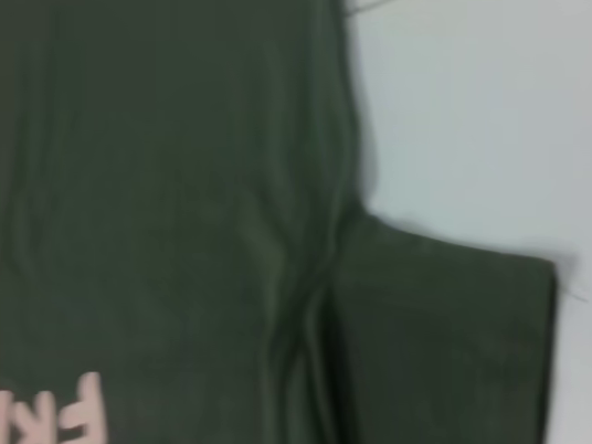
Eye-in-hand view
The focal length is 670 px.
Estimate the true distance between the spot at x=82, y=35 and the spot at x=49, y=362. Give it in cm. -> 23.6 centimeters
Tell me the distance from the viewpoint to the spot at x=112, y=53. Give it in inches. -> 18.4 inches
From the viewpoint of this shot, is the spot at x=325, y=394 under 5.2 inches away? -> No
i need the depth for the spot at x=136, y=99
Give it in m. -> 0.439 meters
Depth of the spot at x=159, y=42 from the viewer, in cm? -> 44.6 centimeters
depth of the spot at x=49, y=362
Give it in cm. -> 40.3 centimeters
